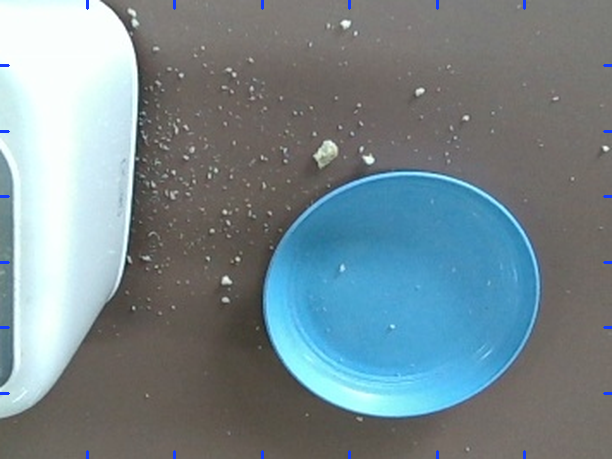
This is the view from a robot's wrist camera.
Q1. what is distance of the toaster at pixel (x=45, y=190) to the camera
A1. 308mm.

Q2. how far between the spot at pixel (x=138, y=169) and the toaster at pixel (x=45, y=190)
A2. 160mm.

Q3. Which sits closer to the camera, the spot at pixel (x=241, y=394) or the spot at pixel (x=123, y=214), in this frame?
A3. The spot at pixel (x=123, y=214).

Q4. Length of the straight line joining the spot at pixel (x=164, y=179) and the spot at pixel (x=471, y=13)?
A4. 234mm.

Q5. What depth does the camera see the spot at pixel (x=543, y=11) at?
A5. 435mm.

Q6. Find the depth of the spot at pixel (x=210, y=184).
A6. 472mm.

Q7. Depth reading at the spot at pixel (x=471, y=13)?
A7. 435mm.

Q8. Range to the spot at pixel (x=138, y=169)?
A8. 467mm.

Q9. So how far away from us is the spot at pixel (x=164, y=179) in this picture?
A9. 470mm.

